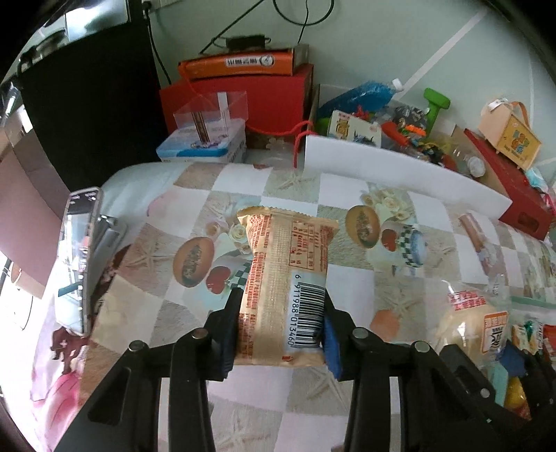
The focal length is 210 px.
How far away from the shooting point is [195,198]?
23.0 cm

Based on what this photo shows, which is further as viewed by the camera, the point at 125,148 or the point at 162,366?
the point at 125,148

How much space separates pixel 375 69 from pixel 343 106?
0.15 metres

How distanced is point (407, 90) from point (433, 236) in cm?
43.0

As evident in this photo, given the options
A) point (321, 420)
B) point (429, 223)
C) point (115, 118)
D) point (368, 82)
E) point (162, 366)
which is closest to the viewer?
point (162, 366)

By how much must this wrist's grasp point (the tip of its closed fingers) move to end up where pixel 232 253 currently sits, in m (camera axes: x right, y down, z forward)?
(-0.041, -0.021, 0.064)

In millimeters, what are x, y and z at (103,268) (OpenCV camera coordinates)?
(-201, 34, 186)

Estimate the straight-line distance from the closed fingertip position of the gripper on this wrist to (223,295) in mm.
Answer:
64

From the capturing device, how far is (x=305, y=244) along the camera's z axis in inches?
4.31

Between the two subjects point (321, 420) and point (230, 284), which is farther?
point (230, 284)

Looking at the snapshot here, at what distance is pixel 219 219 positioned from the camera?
21.5 centimetres

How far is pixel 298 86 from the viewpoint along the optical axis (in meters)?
0.29

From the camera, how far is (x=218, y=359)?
2.66 inches

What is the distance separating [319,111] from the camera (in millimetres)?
440

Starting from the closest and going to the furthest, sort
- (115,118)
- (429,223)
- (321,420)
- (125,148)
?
(321,420)
(429,223)
(115,118)
(125,148)

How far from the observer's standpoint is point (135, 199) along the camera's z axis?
246 millimetres

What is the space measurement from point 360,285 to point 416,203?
0.14 meters

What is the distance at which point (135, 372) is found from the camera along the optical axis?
52mm

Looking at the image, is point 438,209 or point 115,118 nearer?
point 438,209

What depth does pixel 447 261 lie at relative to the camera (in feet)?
0.60

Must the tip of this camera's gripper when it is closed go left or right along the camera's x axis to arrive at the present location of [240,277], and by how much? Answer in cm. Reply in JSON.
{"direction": "left", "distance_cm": 3.2}

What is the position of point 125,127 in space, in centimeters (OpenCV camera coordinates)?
(-28.8, -21.2, 28.9)

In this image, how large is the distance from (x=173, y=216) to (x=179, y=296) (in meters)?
0.09

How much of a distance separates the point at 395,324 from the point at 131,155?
19.24 inches

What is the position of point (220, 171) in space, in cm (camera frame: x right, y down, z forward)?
(-7.2, -8.6, 25.5)

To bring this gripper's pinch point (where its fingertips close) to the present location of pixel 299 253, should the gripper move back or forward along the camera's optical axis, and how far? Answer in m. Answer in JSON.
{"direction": "back", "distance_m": 0.025}

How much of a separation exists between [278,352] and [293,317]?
1.8 centimetres
